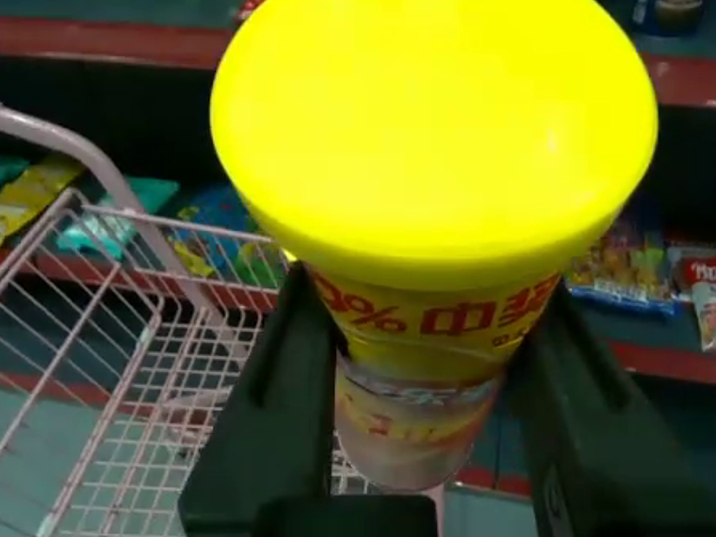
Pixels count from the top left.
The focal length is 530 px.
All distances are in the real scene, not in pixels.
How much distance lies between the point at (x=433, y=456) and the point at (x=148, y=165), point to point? 1.108m
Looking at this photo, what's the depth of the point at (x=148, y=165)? 1.103m
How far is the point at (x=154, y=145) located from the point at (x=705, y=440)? 1.278m
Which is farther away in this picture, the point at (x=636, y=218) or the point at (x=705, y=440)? The point at (x=705, y=440)
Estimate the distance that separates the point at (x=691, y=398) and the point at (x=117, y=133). 1.327m
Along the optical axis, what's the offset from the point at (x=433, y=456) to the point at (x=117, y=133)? 0.936m
